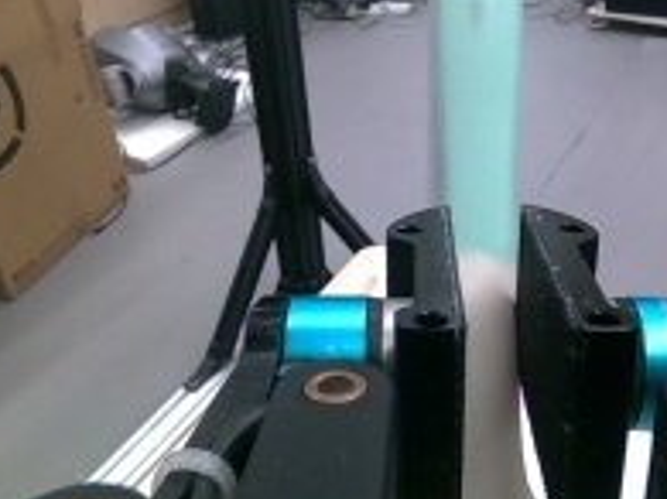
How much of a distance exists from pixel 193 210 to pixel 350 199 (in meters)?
0.439

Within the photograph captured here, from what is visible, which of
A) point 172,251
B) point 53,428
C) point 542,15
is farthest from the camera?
point 542,15

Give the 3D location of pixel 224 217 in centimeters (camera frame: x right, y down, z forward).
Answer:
(-29.2, -9.0, 207.4)

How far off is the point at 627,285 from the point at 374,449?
5.622 ft

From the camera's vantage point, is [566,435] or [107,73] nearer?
[566,435]

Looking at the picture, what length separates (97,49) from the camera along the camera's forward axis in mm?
2482

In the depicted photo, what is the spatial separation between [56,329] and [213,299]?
347 mm

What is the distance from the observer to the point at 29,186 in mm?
1839

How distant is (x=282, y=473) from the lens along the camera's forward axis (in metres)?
0.061

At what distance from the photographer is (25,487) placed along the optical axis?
137.6 cm

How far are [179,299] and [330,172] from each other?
0.650m

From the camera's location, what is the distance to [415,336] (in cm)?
8.0

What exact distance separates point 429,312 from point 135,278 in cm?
185.3

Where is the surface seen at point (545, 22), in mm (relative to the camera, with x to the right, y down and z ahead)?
(921, -986, 3119)

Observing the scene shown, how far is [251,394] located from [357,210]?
195.5cm

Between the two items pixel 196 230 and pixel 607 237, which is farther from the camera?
pixel 196 230

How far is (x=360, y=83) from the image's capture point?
2738 mm

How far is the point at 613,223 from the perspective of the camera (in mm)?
1837

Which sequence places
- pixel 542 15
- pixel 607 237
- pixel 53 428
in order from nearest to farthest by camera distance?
pixel 53 428 → pixel 607 237 → pixel 542 15

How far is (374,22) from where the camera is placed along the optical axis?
10.844ft

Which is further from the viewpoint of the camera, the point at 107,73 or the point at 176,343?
the point at 107,73

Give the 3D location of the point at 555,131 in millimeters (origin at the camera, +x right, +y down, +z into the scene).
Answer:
(706, -374, 2285)

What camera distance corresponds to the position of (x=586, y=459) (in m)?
0.080
